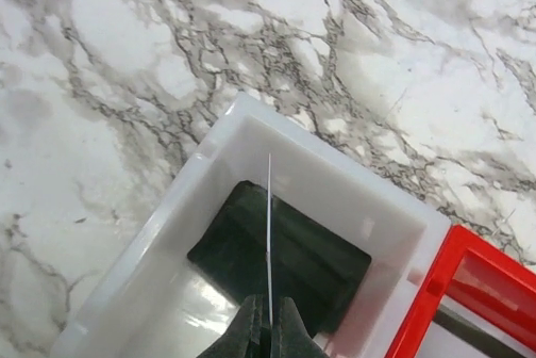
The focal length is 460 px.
Which of the thin plastic card near <269, 230> or the white plastic bin near <139, 289> is nearest the gripper's fingertips? Answer: The white plastic bin.
